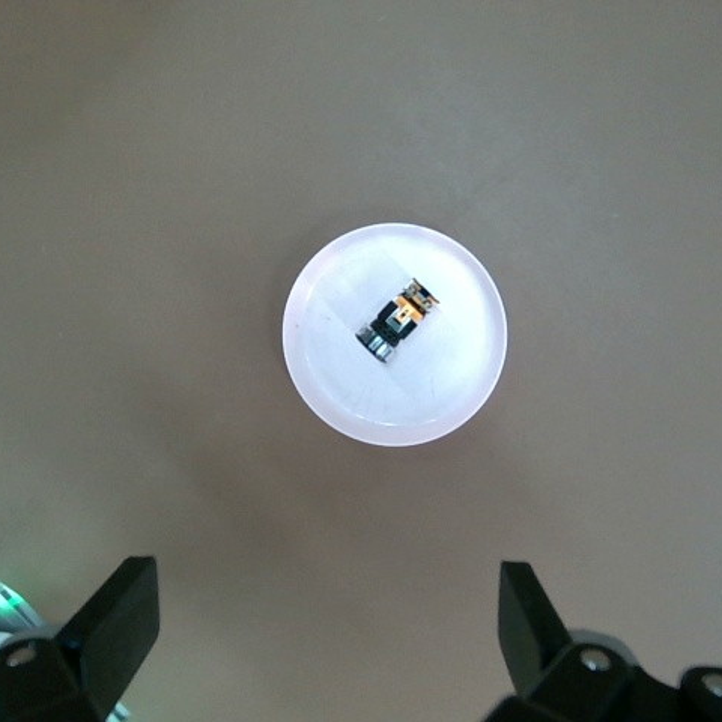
Q1. Where along the depth axis is the plate, counting from the camera (cm)? Return JSON.
A1. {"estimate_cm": 50.2}

Q2. The plate — how wide is it in reality (cm)? Return JSON.
A2. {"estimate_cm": 18.5}

